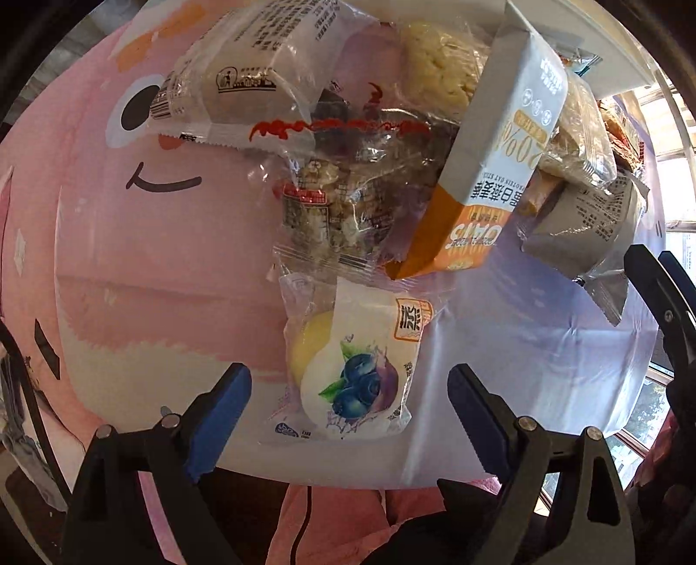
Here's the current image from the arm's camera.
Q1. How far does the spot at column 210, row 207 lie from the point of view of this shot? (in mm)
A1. Depth: 202 mm.

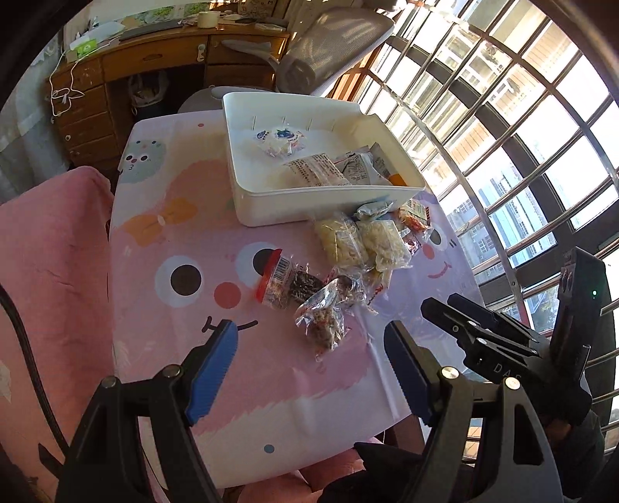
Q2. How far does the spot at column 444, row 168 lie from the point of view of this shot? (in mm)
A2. Depth: 569 mm.

